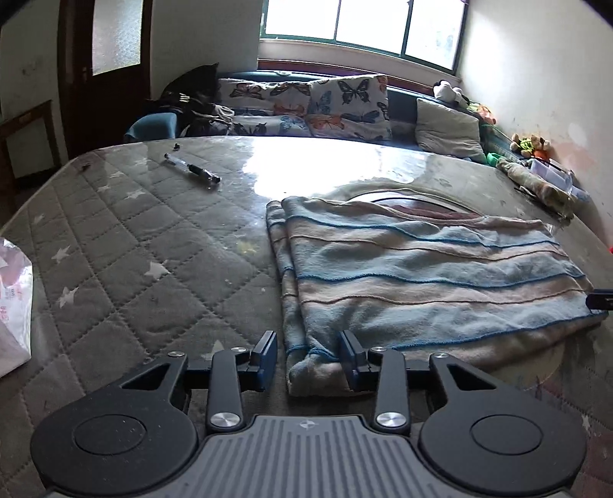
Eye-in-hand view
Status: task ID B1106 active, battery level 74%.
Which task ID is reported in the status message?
The reported task ID is B1106.
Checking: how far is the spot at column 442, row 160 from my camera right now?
534 millimeters.
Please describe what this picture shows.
The picture shows a folded cloth lying on a covered surface in front of a black gripper, with cushions, soft toys and a window in the background.
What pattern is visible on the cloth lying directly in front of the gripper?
Blue and brown stripes
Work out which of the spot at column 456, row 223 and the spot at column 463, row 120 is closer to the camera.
The spot at column 456, row 223.
